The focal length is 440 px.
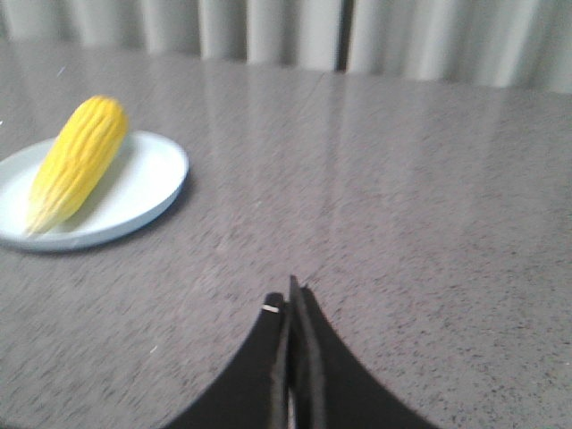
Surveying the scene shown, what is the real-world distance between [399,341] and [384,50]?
21.79 inches

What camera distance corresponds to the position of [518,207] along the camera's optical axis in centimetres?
41.4

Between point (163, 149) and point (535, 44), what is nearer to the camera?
point (163, 149)

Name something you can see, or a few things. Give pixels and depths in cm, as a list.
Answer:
- corn (79, 160): 38.5 cm
- plate (147, 183): 43.7 cm

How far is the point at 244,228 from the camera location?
1.260 ft

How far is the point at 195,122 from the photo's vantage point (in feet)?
1.852

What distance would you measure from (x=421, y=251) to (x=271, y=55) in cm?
52.2

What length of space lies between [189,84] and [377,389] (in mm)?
662

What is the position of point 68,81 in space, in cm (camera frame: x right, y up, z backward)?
(-32.6, 18.5, -67.3)

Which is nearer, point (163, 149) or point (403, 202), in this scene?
point (403, 202)

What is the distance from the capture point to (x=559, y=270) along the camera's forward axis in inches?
13.51

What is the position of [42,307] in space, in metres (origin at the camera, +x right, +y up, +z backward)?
(-0.167, -0.072, -0.307)

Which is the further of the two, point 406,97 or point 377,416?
point 406,97

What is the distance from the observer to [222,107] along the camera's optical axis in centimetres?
60.8

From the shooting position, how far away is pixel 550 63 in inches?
26.11

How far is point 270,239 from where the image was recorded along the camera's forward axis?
37.1 centimetres

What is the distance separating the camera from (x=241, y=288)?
32.4 cm

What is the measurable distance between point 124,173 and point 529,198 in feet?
1.314
